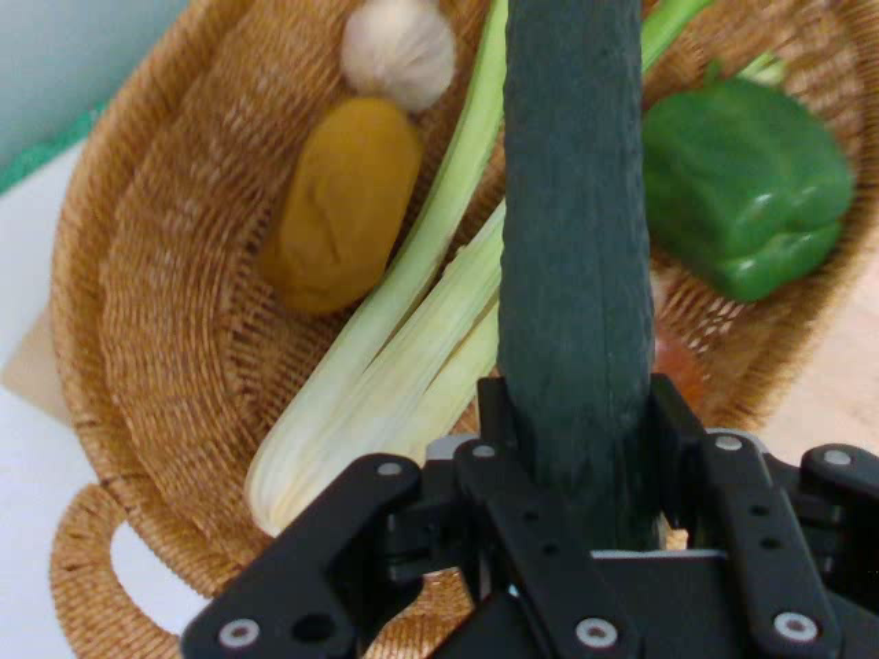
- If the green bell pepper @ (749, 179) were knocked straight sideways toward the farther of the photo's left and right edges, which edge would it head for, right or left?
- left
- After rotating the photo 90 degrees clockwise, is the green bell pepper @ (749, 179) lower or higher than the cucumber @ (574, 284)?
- lower
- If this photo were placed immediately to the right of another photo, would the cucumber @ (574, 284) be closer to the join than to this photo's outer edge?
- no
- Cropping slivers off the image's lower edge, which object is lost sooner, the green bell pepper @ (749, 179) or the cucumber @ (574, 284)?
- the cucumber
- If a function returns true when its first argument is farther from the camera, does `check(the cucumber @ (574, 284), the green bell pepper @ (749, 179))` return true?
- no
